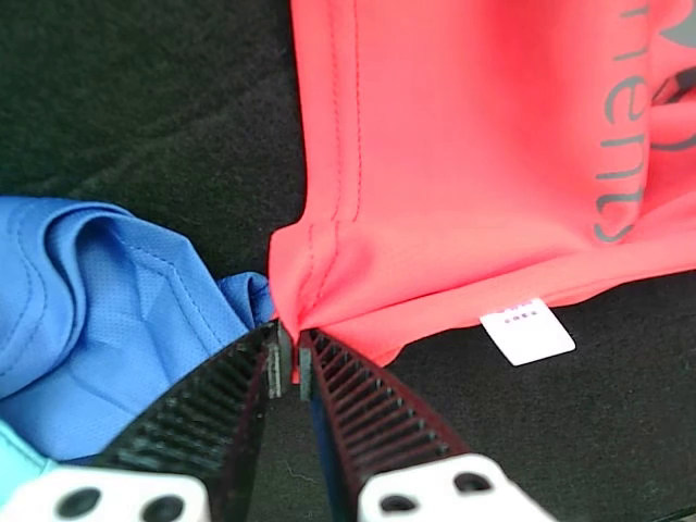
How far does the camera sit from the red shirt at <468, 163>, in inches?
About 6.0 in.

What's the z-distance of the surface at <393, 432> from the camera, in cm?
The surface at <393, 432> sits about 8.8 cm away.

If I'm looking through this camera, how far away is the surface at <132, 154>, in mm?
Around 153 mm.

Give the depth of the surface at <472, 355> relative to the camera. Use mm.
The depth is 181 mm.

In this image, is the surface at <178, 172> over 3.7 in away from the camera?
Yes.

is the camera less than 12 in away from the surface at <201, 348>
Yes.

